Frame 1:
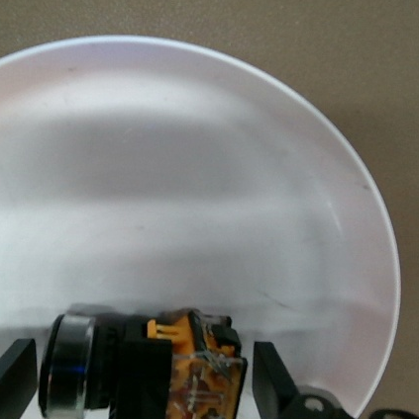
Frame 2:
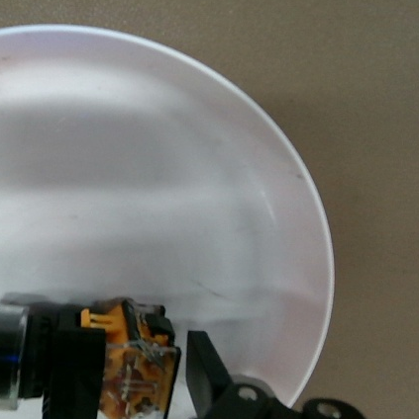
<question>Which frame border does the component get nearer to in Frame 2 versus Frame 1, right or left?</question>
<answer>Left.</answer>
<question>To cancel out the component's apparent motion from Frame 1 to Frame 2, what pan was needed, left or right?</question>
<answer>Left.</answer>
